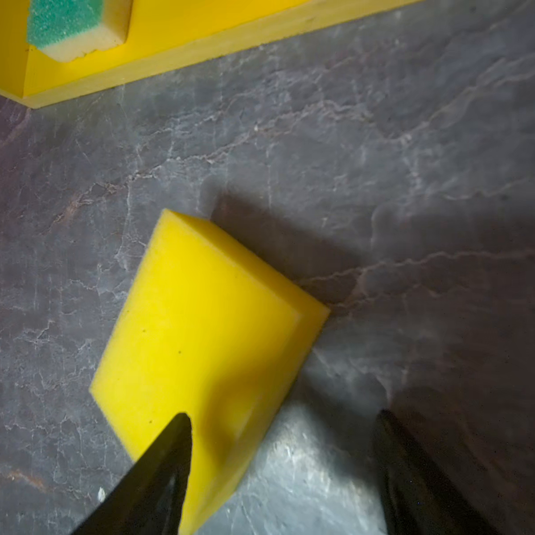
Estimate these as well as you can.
remaining stroke from the gripper tips to the yellow sponge @ <207, 324> ... 0.8 inches
the yellow sponge @ <207, 324> left-right relation to gripper ... Left
fingers-to-yellow sponge @ <207, 324> vertical offset, gripper frame ... Up: 0.9 inches
